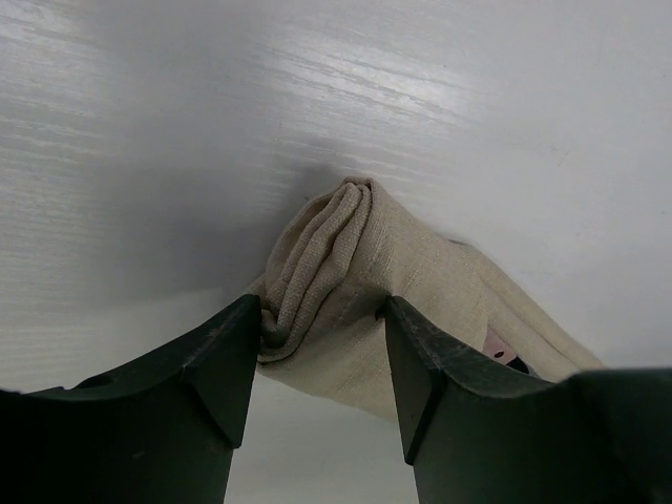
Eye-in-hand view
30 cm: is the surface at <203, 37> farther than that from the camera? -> nope
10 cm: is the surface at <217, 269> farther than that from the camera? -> yep
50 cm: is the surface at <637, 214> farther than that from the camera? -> nope
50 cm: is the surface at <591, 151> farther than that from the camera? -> nope
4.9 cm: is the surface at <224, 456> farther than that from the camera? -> yep
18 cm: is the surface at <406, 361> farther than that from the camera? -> nope
